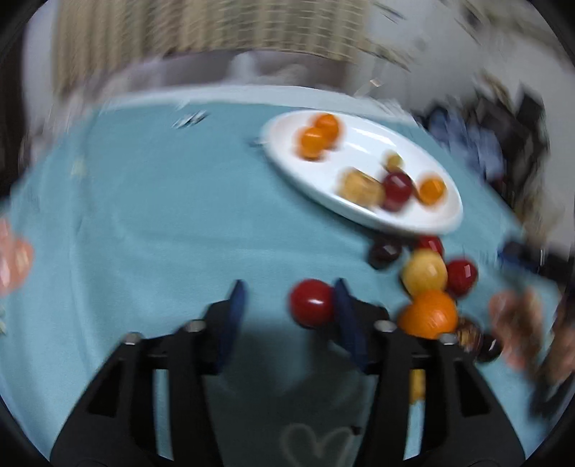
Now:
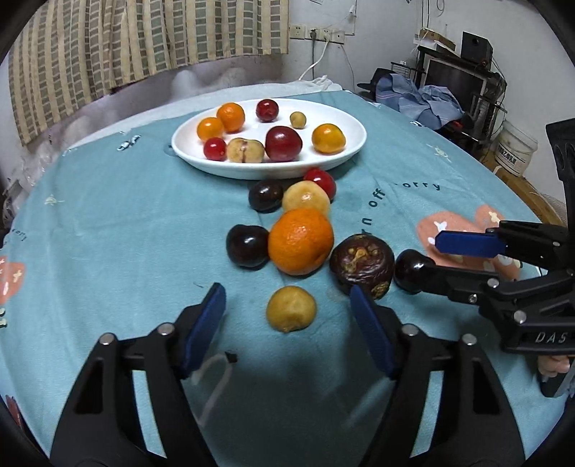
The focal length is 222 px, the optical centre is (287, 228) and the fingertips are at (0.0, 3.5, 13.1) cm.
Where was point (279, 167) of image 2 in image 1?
[401, 225]
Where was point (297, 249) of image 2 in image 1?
[437, 332]
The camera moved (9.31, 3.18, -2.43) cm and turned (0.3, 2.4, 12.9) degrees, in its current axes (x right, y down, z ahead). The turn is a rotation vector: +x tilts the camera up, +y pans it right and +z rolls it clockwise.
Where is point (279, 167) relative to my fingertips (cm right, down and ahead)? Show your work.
Match in image 1: (401, 225)
Lens distortion: too large to triangulate
Depth: about 18.2 cm
Right of the camera = (x - centre x) * depth / focal length = (279 - 287) * 18.2 / 222 = -0.7 cm
Down from the camera = (y - centre y) * depth / focal length = (167 - 228) * 18.2 / 222 = -5.0 cm
From the fingertips = (right, down, depth) - fingertips = (-0.7, -5.0, 18.2) - (0.0, 3.5, 13.1) = (-0.7, -8.5, 5.1) cm
Would the fingertips close on that exact spot? no
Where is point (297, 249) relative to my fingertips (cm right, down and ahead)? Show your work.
Match in image 1: (437, 332)
Lens distortion: too large to triangulate
Depth: about 12.6 cm
Right of the camera = (x - centre x) * depth / focal length = (297 - 287) * 12.6 / 222 = 0.6 cm
Down from the camera = (y - centre y) * depth / focal length = (249 - 228) * 12.6 / 222 = 1.2 cm
From the fingertips = (right, down, depth) - fingertips = (0.6, 1.2, 12.6) - (0.0, 3.5, 13.1) = (0.6, -2.3, -0.5) cm
Would the fingertips close on that exact spot? no
